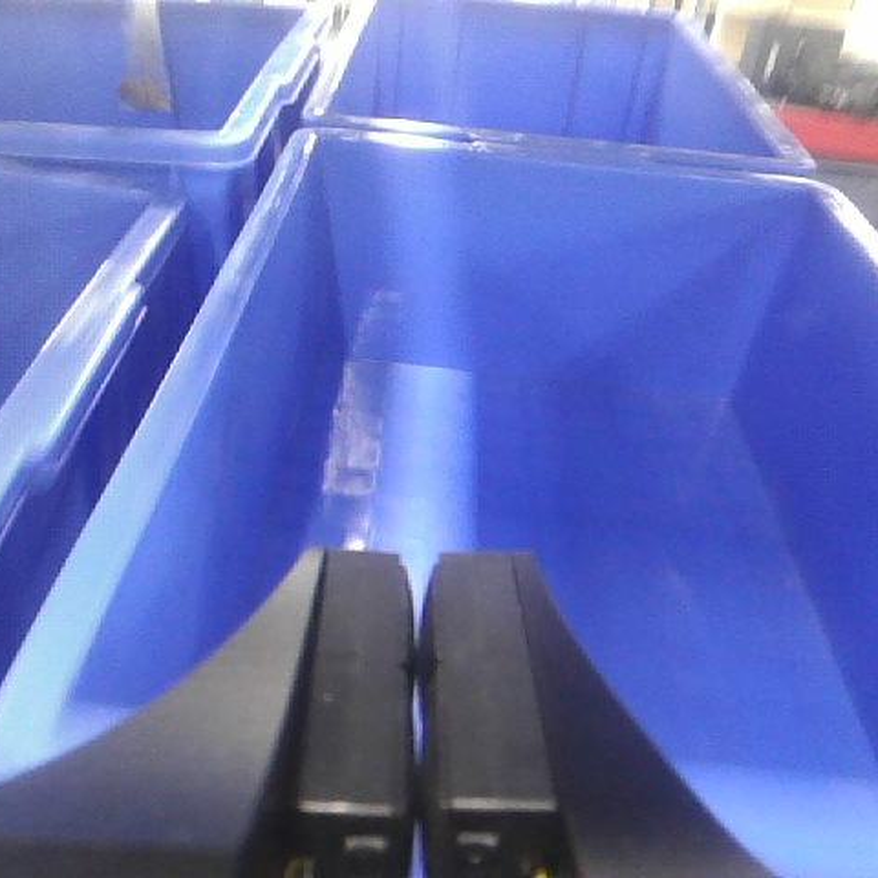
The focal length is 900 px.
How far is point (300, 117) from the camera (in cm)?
60.8
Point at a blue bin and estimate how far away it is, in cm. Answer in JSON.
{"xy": [622, 81], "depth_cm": 97.6}
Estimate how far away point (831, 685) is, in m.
0.455
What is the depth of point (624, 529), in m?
0.537
